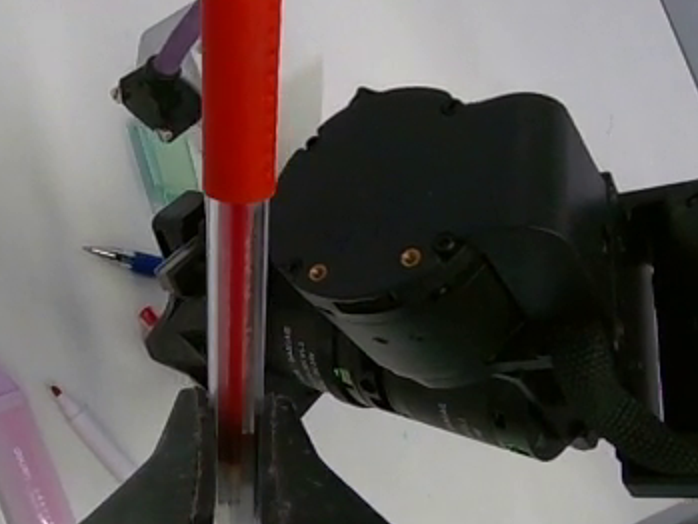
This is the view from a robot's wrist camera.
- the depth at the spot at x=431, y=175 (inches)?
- Its depth is about 6.6 in.
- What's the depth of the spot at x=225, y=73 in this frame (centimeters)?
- 9.9 cm.
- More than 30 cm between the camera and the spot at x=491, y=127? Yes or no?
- No.
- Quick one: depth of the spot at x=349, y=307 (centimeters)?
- Looks like 16.7 cm.
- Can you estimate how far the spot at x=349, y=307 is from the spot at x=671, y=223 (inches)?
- ~4.0 in
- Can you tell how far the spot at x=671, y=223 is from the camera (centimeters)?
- 21.9 cm, roughly.
